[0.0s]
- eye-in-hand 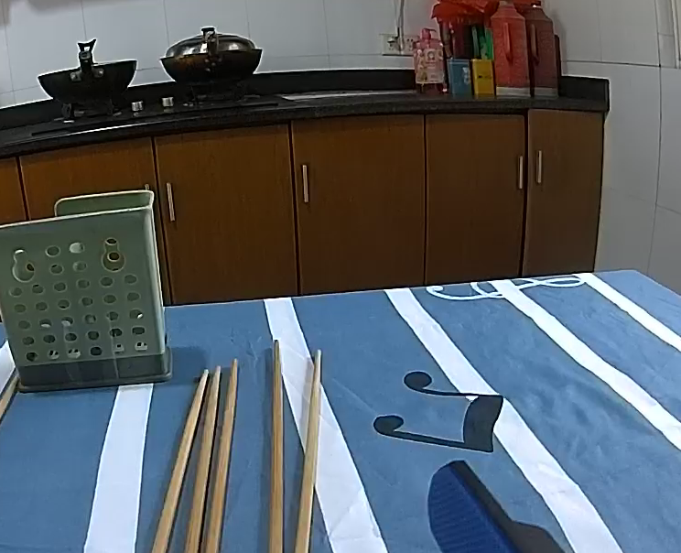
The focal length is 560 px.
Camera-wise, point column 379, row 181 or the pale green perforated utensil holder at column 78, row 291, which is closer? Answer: the pale green perforated utensil holder at column 78, row 291
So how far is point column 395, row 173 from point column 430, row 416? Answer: 52.9 in
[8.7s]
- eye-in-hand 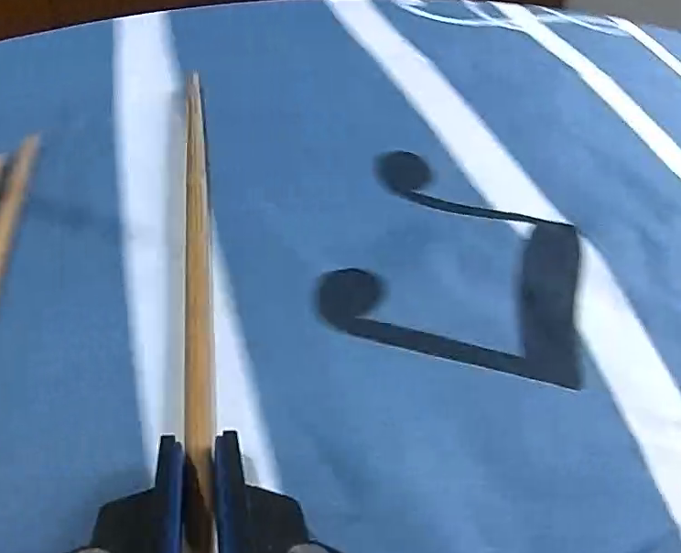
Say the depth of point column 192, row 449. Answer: 4.8 in
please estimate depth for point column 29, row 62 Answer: 10.1 in
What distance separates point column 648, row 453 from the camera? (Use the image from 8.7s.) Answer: 5.5 in
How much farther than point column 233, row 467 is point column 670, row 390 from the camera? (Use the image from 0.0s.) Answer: 3.4 in
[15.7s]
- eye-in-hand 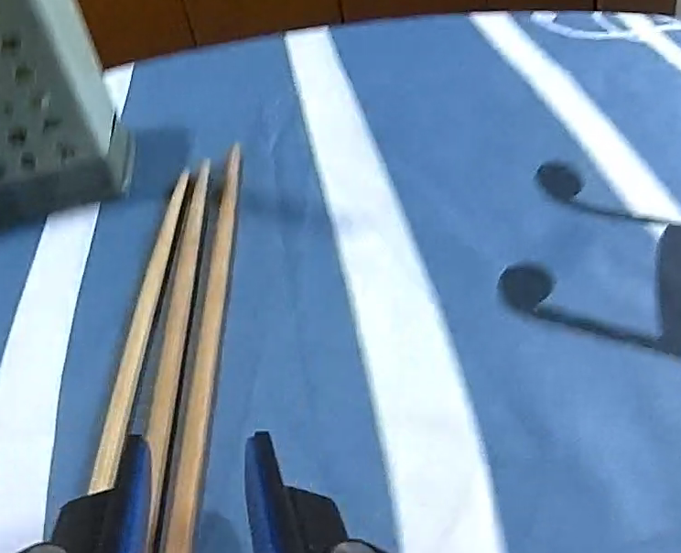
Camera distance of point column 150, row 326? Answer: 7.4 in
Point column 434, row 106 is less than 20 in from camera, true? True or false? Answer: true
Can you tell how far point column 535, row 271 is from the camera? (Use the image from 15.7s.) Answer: 7.8 in
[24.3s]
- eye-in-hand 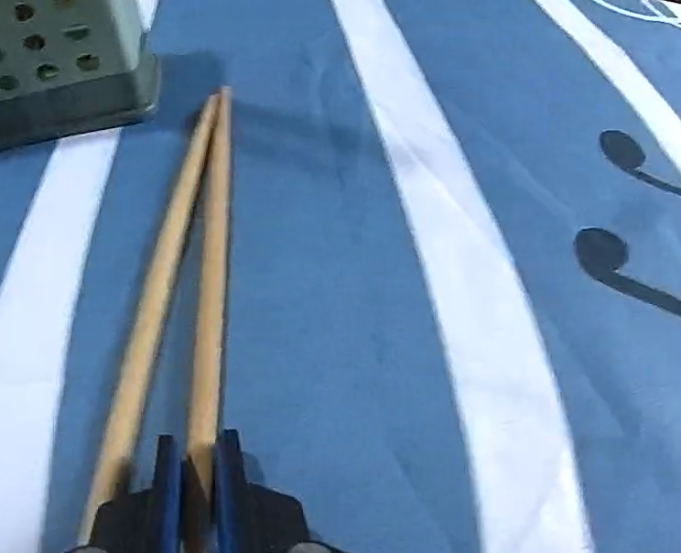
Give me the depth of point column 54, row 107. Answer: 8.0 in
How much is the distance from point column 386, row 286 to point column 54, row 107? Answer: 6.0 in
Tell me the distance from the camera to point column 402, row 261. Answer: 6.6 in
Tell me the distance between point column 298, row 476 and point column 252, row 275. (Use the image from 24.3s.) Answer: 2.5 in
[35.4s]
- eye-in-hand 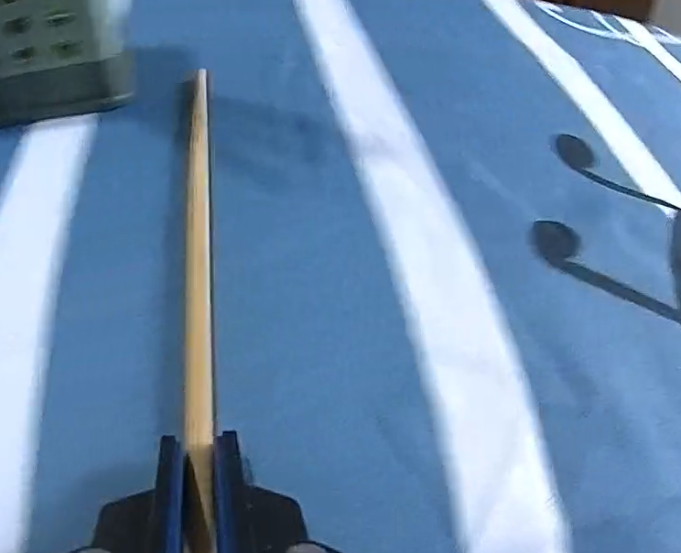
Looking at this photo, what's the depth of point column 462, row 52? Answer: 11.2 in
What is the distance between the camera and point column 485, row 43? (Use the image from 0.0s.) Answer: 78.7 in
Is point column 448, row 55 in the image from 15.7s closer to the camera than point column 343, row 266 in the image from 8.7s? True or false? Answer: false
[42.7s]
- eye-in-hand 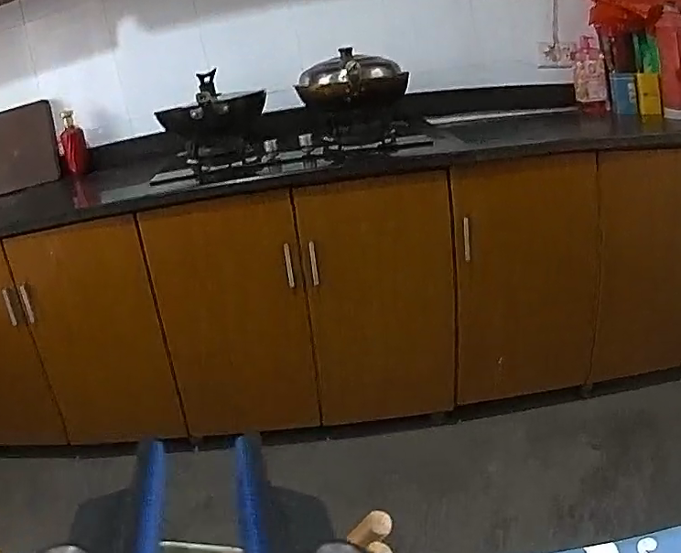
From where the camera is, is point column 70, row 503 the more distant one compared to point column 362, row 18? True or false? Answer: false
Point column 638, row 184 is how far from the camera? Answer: 53.0 in
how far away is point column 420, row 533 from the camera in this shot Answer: 47.3 in
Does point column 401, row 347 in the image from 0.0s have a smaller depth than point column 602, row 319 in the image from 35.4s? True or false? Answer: false
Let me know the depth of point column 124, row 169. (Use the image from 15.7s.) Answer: 9.9 in
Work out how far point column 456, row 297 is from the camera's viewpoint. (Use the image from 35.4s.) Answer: 6.6 in
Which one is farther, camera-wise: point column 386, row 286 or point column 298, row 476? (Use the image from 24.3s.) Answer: point column 386, row 286
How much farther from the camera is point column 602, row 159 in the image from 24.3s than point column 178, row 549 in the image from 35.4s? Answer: 4.9 in
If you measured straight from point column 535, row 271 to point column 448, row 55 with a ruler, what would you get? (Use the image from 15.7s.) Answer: 7.0 in
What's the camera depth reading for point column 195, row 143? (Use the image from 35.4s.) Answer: 7.7 in
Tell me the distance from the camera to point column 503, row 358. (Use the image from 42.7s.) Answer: 58.9 in
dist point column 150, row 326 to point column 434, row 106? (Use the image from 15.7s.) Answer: 7.1 in
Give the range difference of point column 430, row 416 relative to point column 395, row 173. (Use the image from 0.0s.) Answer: -50.3 in
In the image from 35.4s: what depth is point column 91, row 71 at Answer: 8.0 in
